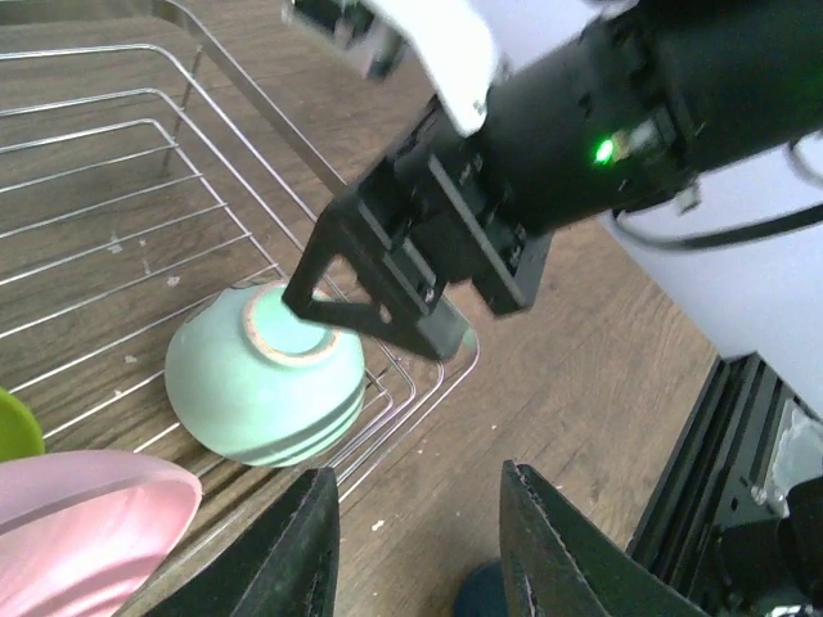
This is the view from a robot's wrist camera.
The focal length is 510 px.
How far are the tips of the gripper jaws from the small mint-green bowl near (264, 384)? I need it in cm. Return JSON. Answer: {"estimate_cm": 17.6}
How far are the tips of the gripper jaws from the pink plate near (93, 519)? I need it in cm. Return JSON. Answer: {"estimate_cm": 15.4}
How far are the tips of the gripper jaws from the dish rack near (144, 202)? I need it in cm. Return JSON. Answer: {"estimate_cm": 35.5}
